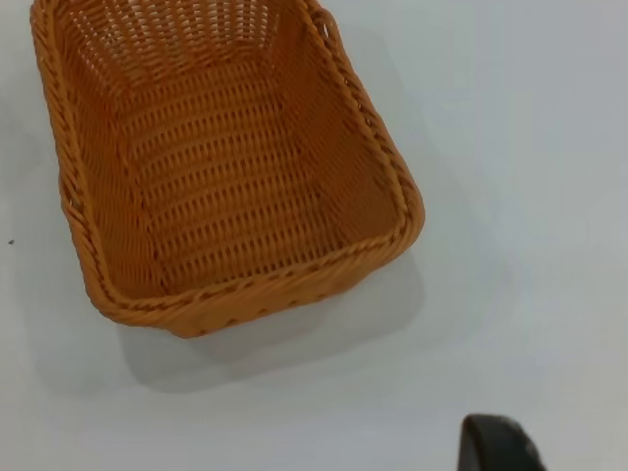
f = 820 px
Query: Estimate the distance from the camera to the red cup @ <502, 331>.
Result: red cup not found
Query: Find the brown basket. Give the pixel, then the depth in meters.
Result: <222, 135>, 0.600 metres
